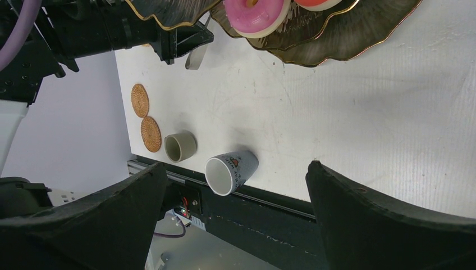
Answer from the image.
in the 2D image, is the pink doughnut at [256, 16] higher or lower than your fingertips higher
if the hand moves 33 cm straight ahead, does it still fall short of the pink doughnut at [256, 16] nope
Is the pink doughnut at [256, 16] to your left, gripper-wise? nope
